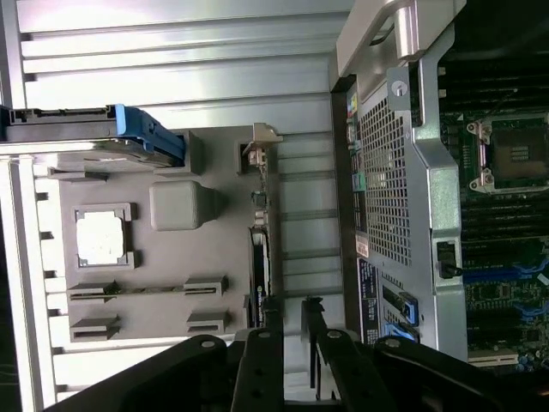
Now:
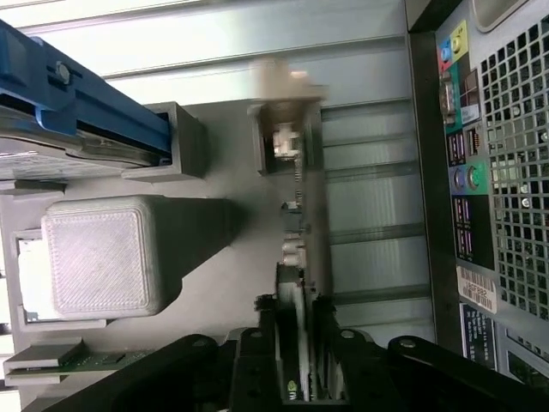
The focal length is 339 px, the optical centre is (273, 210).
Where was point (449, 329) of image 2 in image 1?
[350, 273]
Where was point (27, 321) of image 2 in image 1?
[80, 265]
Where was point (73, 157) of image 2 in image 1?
[139, 161]
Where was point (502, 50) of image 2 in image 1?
[368, 113]
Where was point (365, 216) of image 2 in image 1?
[303, 204]
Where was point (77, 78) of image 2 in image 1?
[155, 126]
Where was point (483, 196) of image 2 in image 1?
[363, 192]
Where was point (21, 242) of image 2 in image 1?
[77, 213]
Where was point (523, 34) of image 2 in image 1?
[371, 110]
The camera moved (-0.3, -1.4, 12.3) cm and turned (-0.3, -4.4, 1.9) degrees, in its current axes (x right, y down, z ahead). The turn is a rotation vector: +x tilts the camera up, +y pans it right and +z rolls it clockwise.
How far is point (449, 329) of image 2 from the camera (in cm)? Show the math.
Match in image 1: (350, 273)
Lens distortion: small
Corrected for the turn = (350, 273) rotated by (0.3, 4.4, -1.9) degrees = (380, 269)
Shift in x = 380 − 449 = -69 px
Pixels from centre = 380 − 273 = 107 px
Depth = (focal length × move right − pixels from centre × move ahead) ÷ shift = (339 × (-0.3) − 107 × 12.3) ÷ (-69) = (-101.7 − 1316.1) ÷ (-69) = -1417.8 ÷ (-69) = 20.5 cm
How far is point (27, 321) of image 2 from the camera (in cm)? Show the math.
Match in image 1: (80, 265)
Lens distortion: small
Corrected for the turn = (80, 265) rotated by (0.3, 4.4, -1.9) degrees = (115, 267)
Shift in x = 115 − 27 = 88 px
Pixels from centre = 115 − 273 = -158 px
Depth = (focal length × move right − pixels from centre × move ahead) ÷ shift = (339 × (-0.3) − (-158) × 12.3) ÷ 88 = (-101.7 − (-1943.4)) ÷ 88 = 1841.7 ÷ 88 = 20.9 cm
